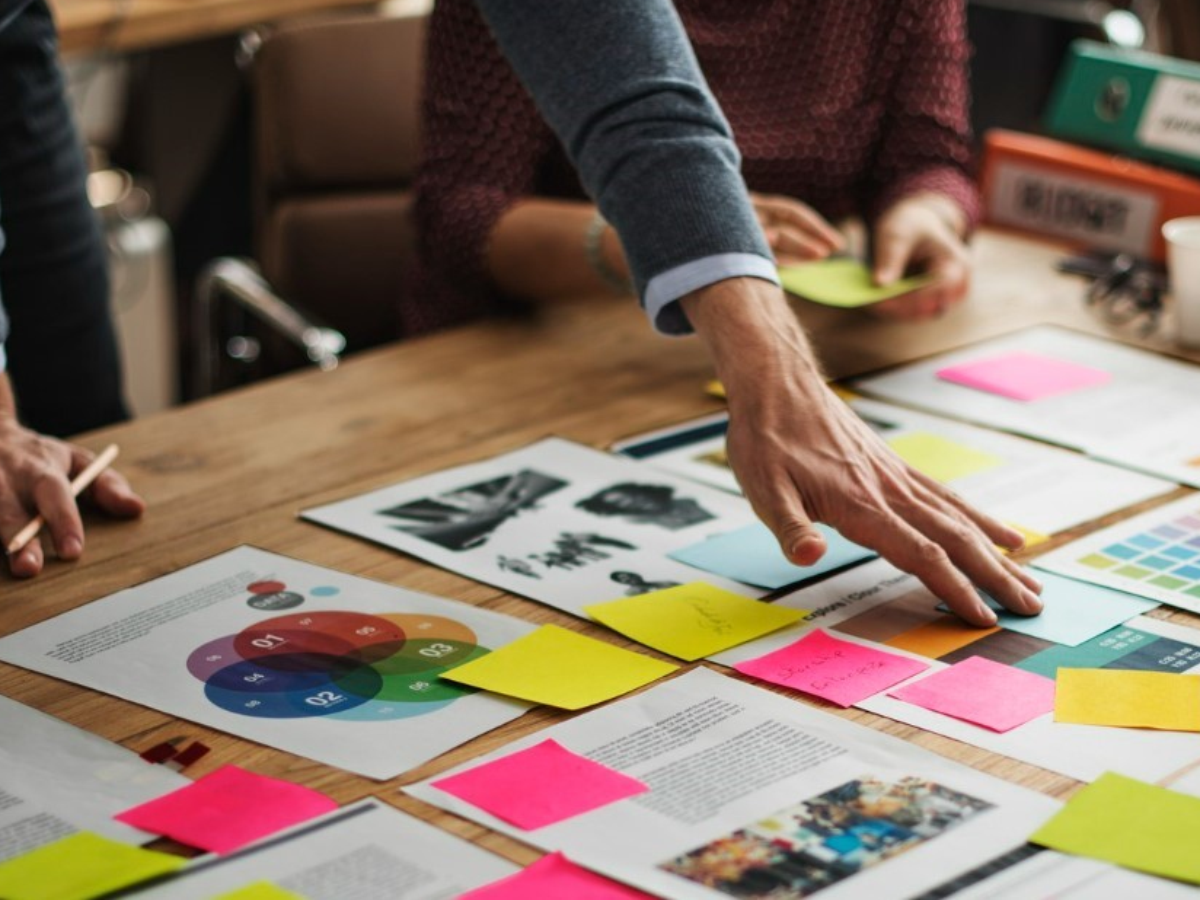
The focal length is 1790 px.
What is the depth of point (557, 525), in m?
1.246
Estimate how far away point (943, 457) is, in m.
1.377
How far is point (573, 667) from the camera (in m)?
1.017
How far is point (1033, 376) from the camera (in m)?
1.567
